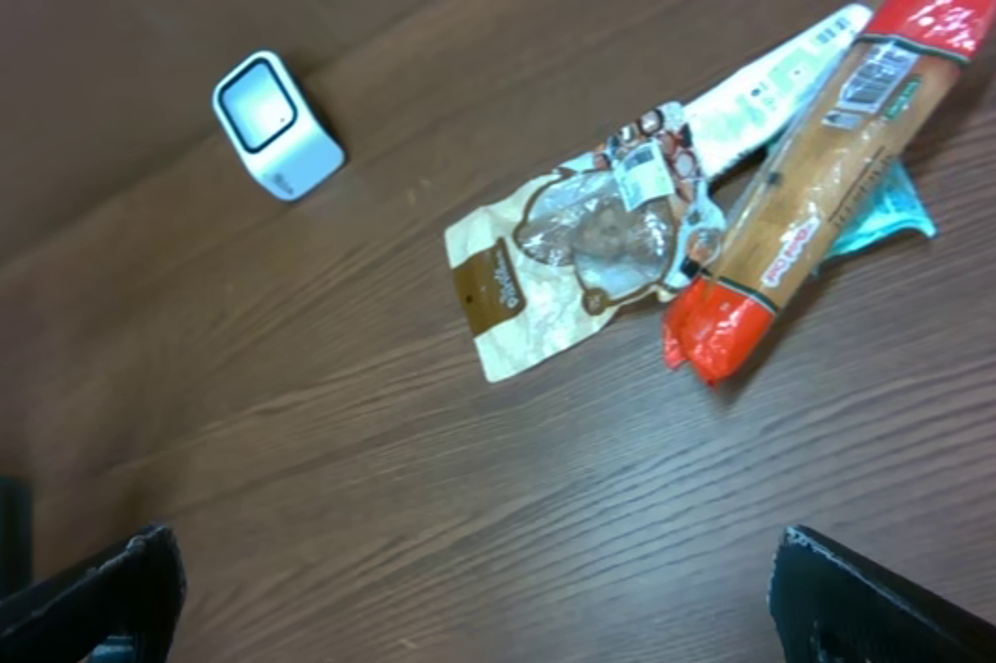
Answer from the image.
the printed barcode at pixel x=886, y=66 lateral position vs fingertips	256 millimeters to the right
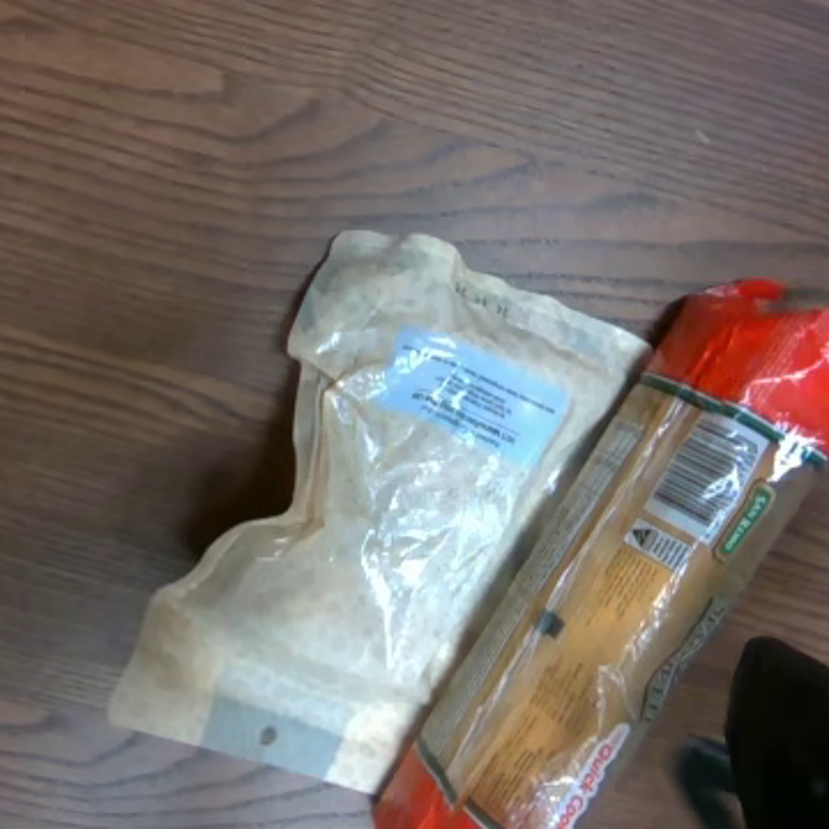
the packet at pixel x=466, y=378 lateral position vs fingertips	54 millimeters to the right
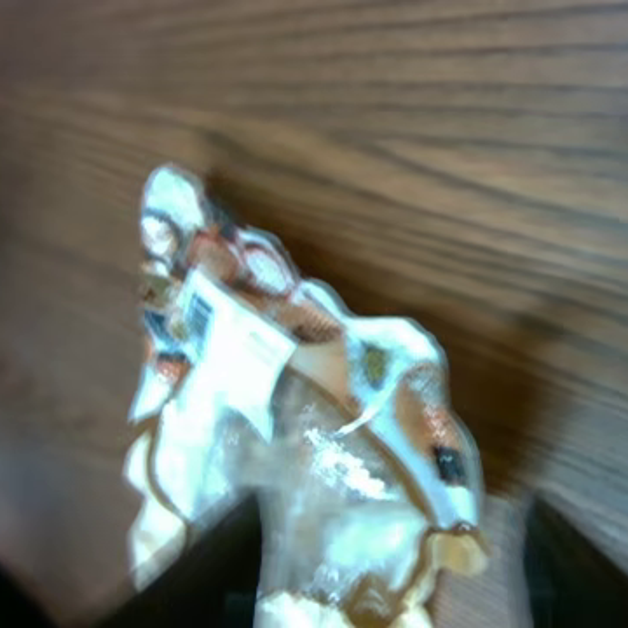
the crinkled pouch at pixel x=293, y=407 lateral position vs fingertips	28 millimeters to the left
